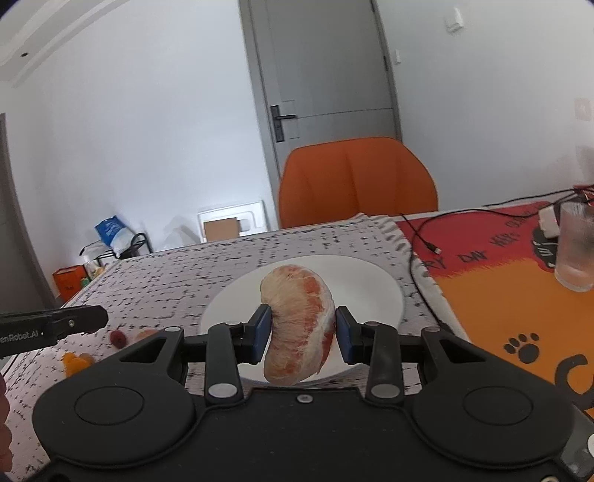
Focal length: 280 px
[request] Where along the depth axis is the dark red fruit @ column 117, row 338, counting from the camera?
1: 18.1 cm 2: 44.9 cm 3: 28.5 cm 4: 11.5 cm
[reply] 3
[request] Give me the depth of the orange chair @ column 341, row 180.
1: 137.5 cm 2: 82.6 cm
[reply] 2
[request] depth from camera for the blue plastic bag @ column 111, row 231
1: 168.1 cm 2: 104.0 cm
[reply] 1
